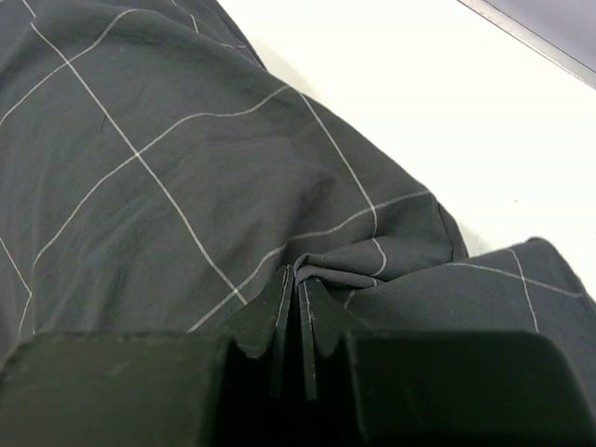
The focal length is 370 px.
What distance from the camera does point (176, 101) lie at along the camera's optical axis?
8.20 inches

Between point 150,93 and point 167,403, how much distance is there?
8.32 inches

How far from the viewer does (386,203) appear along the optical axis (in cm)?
18.4

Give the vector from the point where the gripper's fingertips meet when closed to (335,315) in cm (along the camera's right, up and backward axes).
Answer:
(1.0, -0.2, 5.8)

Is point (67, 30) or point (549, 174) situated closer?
point (67, 30)

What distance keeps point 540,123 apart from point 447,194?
0.138m

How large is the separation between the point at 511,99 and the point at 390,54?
15.1 cm

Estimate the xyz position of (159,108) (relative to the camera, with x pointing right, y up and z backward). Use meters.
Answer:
(-0.076, 0.064, -0.205)

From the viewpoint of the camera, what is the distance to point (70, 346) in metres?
0.034

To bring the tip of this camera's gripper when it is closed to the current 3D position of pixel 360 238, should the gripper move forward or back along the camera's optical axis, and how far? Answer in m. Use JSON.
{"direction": "forward", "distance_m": 0.027}

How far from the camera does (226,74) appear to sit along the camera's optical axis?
0.221 m

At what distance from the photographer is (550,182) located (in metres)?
0.387

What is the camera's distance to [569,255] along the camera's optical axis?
365mm

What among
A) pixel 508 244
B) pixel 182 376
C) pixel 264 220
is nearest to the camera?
pixel 182 376

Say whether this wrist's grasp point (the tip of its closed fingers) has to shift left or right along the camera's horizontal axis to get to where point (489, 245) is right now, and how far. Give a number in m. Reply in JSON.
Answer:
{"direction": "right", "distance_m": 0.201}

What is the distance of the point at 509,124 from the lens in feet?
1.346

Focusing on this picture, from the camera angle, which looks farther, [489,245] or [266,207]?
[489,245]

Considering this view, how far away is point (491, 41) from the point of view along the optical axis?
0.443 m

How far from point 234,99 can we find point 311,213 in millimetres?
89

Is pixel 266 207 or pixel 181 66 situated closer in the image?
pixel 266 207

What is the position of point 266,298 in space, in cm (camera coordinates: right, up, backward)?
(-0.8, -2.2, -10.5)

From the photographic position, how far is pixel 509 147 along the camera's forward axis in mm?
403

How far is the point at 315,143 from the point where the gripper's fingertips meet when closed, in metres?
0.084

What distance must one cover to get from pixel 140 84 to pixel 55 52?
0.063m

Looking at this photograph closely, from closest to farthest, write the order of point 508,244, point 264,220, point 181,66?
1. point 264,220
2. point 181,66
3. point 508,244

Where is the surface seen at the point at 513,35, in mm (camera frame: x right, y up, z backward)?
(267, 227, -442)

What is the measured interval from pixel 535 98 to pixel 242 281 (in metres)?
0.428
